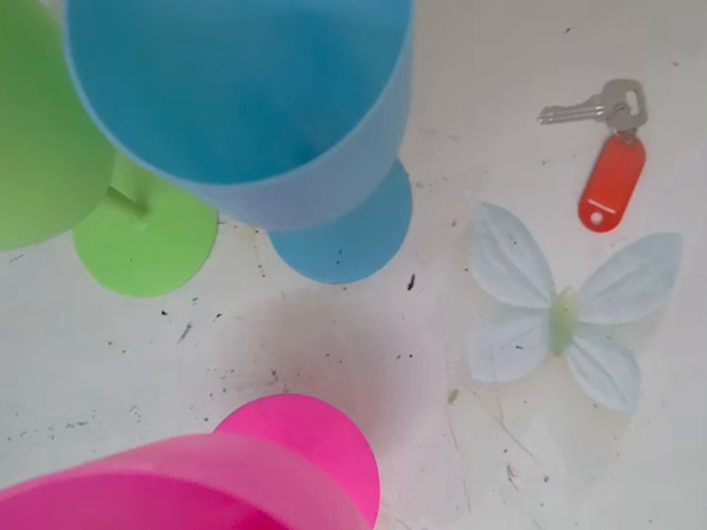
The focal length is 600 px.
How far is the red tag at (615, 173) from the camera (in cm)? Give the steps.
True size ≈ 4.9 cm
Endpoints: (592, 230), (632, 134)
Size in pixels = √((632 − 592)² + (230 − 134)²) = 104 px
Depth = focal length × true size / size in pixels = 600 × 4.9 / 104 = 28.3 cm
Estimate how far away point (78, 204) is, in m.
0.195
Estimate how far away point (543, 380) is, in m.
0.294
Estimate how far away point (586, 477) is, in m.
0.290
